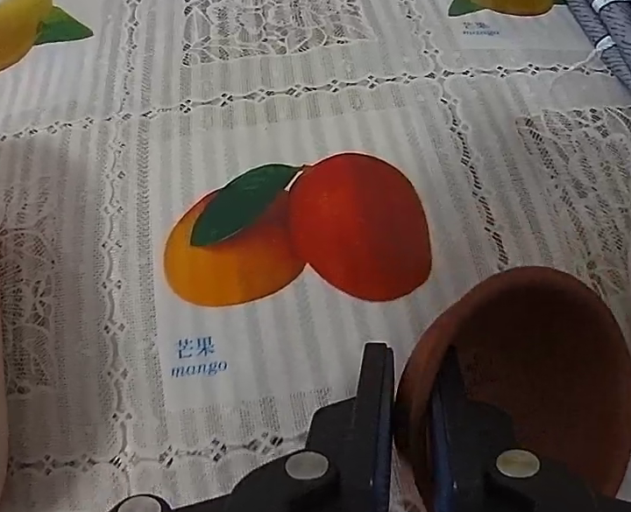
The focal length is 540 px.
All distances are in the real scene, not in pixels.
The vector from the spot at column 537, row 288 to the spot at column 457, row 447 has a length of 5 cm.
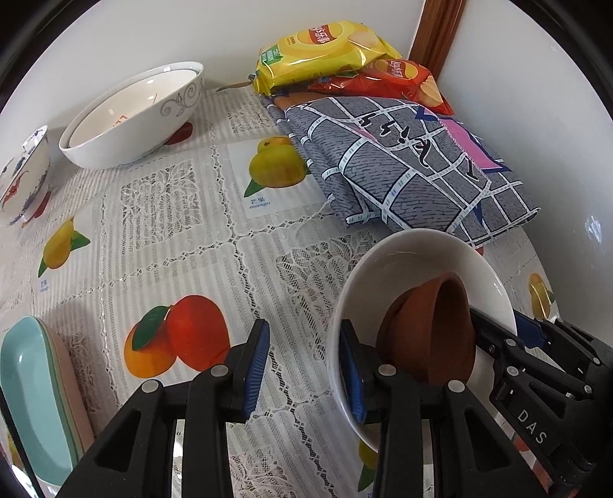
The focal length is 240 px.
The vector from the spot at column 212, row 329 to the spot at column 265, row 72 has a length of 28 cm.
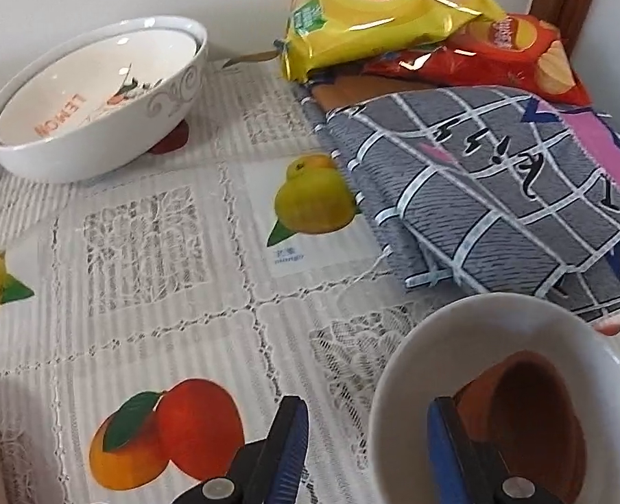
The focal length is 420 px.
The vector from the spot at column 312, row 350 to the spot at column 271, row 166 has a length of 13 cm.
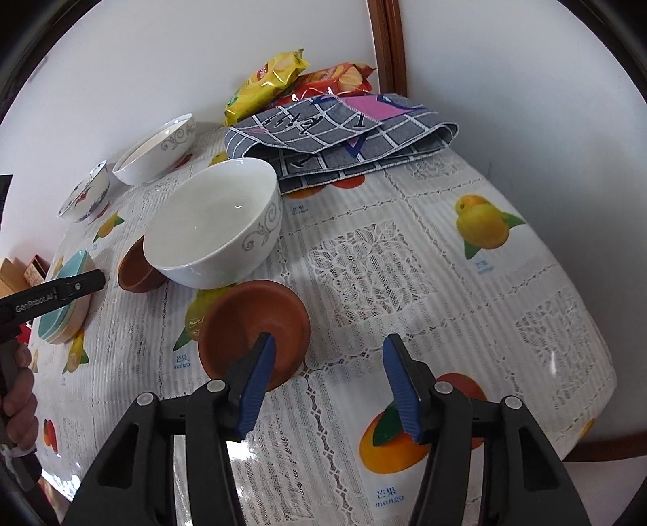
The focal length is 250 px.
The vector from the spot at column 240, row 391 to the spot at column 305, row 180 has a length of 21 cm.
